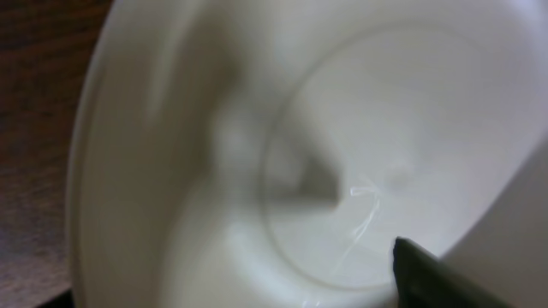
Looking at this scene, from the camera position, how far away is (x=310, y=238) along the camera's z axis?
0.384 ft

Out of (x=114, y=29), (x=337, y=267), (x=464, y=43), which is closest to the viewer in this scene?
(x=114, y=29)

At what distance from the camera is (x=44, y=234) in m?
0.09

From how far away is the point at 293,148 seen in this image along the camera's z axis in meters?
0.10

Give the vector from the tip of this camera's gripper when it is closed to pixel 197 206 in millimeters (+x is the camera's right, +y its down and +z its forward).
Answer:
(-25, -16, 1)

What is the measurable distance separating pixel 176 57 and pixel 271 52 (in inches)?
1.13

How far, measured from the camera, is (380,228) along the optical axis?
0.412 feet

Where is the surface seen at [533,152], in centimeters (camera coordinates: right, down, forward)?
(12.6, 0.0, 13.2)

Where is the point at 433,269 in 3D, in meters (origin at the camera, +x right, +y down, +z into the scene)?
(0.040, 0.029, 0.068)

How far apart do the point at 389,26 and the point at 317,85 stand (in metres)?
0.03

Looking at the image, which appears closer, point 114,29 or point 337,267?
point 114,29

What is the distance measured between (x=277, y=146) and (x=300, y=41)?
36 mm

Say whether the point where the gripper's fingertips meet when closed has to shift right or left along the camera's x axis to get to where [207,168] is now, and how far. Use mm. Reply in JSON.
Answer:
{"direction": "left", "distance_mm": 21}

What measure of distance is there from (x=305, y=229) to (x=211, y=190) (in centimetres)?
4.4

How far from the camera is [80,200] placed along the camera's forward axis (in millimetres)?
87

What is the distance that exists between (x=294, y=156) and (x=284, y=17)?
0.05 metres

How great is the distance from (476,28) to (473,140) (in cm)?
4.7

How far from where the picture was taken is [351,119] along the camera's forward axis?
10.3 cm

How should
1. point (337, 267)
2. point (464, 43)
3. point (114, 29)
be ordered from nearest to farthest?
point (114, 29)
point (464, 43)
point (337, 267)

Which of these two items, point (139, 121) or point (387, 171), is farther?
point (387, 171)

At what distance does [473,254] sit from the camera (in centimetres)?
14.2

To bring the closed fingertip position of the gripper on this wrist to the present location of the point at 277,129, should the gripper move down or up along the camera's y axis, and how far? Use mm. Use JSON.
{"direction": "up", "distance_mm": 43}

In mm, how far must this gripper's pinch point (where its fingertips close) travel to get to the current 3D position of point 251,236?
15

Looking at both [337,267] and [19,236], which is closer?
[19,236]

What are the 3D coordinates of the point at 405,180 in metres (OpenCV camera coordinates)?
(0.058, 0.012, 0.121)

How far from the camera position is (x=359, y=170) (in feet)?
0.37

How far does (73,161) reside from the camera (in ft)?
0.28
